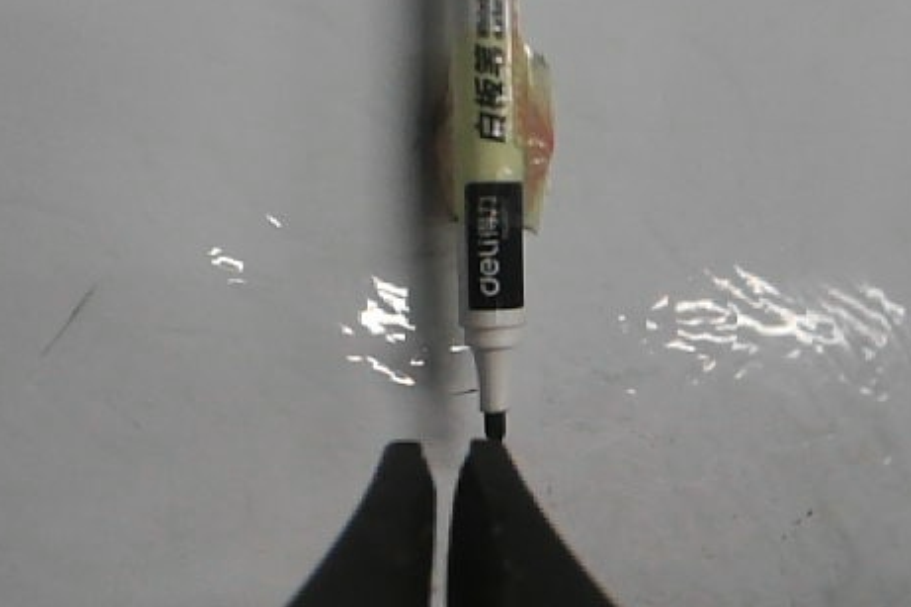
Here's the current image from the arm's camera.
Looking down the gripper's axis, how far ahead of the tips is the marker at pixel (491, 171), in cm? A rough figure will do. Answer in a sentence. The approach depth from the fingertips to the marker at pixel (491, 171) is about 11 cm.
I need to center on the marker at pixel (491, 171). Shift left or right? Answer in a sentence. In the photo, the marker at pixel (491, 171) is found to the right of the gripper.
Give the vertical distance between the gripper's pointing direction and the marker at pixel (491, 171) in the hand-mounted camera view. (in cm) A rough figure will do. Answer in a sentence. The up/down offset of the marker at pixel (491, 171) from the tool axis, in the end effector's frame, is 1 cm up.
